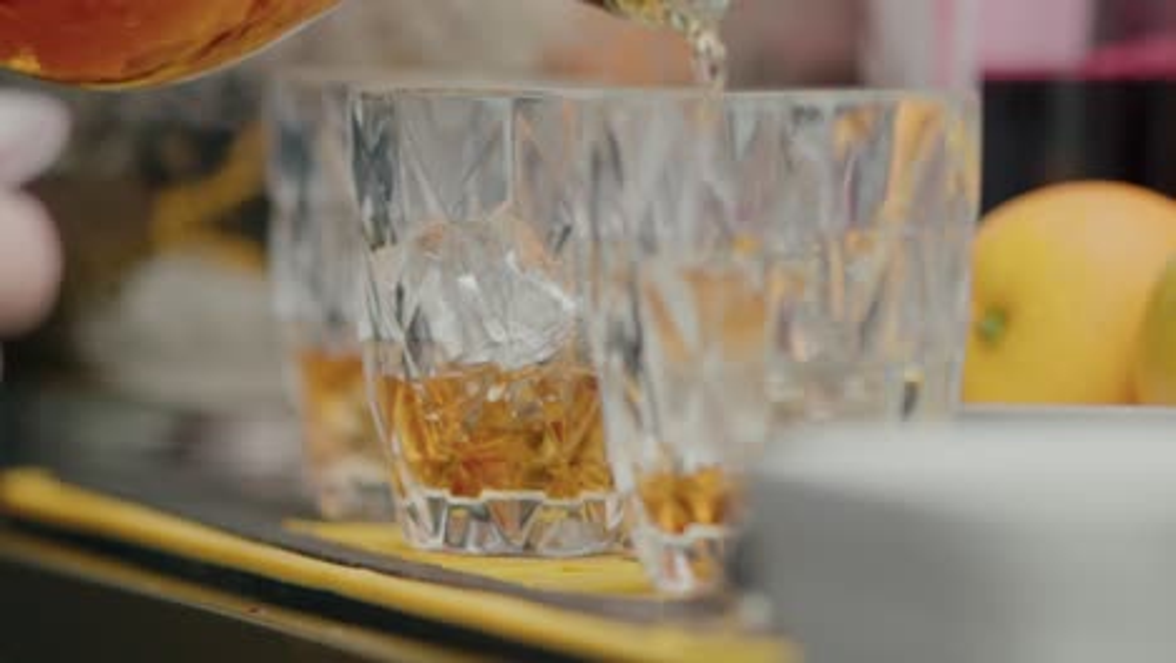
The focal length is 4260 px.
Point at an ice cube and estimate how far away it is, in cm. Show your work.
Pixel: (476, 295)
Opposite edges: (378, 287), (576, 302)
Size in pixels = √((576 − 378)² + (302 − 287)²) = 199 px
Physical size ≈ 4.2 cm
Depth = focal length × physical size ÷ size in pixels = 4260 × 4.2 ÷ 199 = 89.9 cm
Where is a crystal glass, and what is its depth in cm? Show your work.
Pixel: (765, 285)
Opposite edges: (634, 541), (880, 94)
Size in pixels = √((880 − 634)² + (541 − 94)²) = 510 px
Physical size ≈ 9.8 cm
Depth = focal length × physical size ÷ size in pixels = 4260 × 9.8 ÷ 510 = 81.9 cm
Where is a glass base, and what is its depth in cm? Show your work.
Pixel: (511, 523)
Opposite edges: (400, 521), (621, 526)
Size in pixels = √((621 − 400)² + (526 − 521)²) = 221 px
Physical size ≈ 4.6 cm
Depth = focal length × physical size ÷ size in pixels = 4260 × 4.6 ÷ 221 = 88.7 cm
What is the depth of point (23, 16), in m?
0.900
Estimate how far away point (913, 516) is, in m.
0.690
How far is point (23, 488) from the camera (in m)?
0.984
